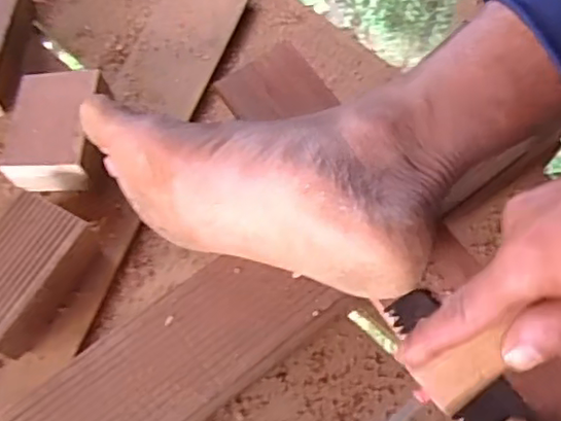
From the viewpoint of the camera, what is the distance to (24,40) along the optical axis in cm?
55.1

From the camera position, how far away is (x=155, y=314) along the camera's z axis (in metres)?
0.40

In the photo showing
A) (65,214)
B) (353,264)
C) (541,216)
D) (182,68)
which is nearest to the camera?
(541,216)

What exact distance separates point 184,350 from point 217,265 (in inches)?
2.22

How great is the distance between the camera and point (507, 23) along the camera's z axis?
0.39 meters

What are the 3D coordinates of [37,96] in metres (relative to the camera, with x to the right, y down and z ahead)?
(-0.195, -0.092, 0.512)

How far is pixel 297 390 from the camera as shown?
46.9 centimetres

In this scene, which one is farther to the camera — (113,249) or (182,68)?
(182,68)

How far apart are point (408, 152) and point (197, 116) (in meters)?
0.24

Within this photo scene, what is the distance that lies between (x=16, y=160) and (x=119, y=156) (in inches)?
5.72

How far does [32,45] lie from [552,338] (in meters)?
0.47

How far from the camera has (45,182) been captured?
0.51m

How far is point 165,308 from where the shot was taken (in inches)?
15.85

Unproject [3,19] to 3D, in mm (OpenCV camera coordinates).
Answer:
(-236, -163, 540)

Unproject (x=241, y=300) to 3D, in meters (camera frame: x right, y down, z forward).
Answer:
(-0.024, 0.055, 0.406)

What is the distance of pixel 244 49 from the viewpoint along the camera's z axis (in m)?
0.59

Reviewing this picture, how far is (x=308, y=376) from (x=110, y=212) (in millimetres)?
198

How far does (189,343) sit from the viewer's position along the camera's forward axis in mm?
395

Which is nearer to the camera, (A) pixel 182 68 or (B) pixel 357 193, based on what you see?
(B) pixel 357 193

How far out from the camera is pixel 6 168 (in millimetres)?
492

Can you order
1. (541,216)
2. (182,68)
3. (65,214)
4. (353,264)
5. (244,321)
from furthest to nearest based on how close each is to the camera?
(182,68) > (65,214) > (244,321) > (353,264) > (541,216)

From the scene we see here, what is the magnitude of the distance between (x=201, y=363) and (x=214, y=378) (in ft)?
0.04

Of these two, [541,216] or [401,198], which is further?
[401,198]
